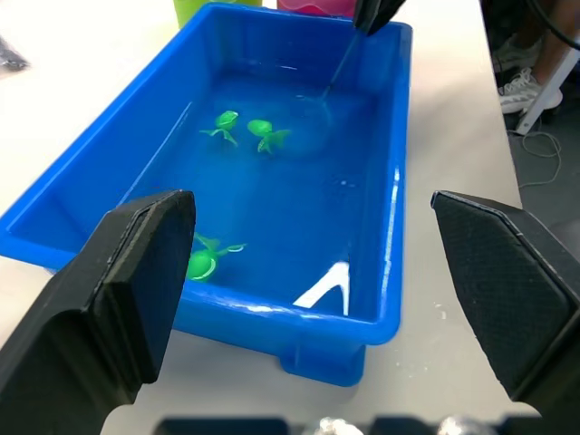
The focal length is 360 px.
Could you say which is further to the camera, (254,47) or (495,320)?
(254,47)

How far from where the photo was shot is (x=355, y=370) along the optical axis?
19.6cm

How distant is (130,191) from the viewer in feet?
0.827

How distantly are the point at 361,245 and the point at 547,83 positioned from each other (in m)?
1.379

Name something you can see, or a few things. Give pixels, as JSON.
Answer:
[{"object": "net", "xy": [308, 118]}]

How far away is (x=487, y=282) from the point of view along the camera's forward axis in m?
0.074

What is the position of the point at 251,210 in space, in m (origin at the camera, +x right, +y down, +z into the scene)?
(-0.026, -0.004, 0.259)

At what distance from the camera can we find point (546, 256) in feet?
0.200

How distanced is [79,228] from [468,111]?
0.363m

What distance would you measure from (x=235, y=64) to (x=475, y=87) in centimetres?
26.3

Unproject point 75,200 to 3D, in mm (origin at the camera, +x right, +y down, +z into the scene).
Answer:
(-125, -9, 210)

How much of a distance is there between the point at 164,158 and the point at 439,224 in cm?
23.6

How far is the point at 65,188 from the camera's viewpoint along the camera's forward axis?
0.658 ft

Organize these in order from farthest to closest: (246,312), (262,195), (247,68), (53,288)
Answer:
(247,68) > (262,195) > (246,312) > (53,288)

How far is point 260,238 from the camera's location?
245 mm

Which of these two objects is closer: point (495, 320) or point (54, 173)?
point (495, 320)

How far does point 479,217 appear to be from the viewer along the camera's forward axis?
7.7 cm

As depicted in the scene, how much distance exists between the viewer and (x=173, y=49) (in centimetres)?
27.0
